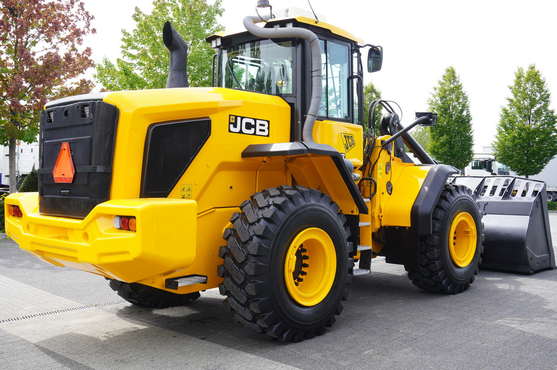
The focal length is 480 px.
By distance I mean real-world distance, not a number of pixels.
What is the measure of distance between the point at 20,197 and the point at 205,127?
1.87 m

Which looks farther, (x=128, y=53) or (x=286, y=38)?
(x=128, y=53)

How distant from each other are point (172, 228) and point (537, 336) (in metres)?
3.36

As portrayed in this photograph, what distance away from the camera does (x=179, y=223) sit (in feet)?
11.5

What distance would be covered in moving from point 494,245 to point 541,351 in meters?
3.68

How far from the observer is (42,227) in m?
4.02

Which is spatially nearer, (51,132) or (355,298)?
(51,132)

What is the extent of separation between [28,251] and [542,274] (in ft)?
22.6

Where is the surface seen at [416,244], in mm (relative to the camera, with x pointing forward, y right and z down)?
(5820, 1666, 714)

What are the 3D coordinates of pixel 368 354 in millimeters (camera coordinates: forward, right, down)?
(3850, 717, 1354)

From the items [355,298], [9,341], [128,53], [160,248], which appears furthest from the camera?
[128,53]

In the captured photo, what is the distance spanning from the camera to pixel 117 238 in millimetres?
3336

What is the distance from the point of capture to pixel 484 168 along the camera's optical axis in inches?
1431

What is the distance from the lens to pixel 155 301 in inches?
209

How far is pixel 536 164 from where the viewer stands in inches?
1161

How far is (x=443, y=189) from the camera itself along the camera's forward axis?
6.15 metres

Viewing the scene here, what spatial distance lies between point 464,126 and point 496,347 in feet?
98.9

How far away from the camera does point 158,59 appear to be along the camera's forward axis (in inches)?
579

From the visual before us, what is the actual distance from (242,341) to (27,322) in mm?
2255

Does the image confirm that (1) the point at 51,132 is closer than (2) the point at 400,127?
Yes

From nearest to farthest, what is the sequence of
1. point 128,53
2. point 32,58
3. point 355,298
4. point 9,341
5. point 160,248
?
point 160,248 < point 9,341 < point 355,298 < point 32,58 < point 128,53

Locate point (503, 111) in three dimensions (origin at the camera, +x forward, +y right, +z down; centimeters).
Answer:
(3123, 1455, -476)

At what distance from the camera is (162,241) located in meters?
3.37
